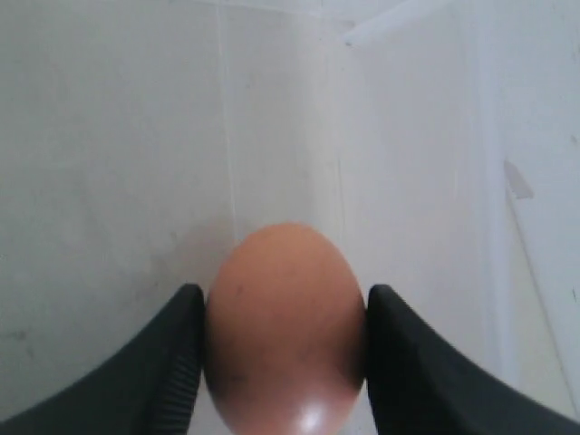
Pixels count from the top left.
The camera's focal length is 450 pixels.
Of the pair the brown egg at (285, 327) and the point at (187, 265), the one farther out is the point at (187, 265).
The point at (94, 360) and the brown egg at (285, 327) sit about 5 cm from each other.
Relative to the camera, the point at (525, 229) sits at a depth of 21 cm.
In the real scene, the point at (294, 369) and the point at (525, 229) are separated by 16 cm, point to point.
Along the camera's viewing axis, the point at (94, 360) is 12 cm out.
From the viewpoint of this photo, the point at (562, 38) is 17 cm away.
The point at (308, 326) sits 10 cm from the camera.
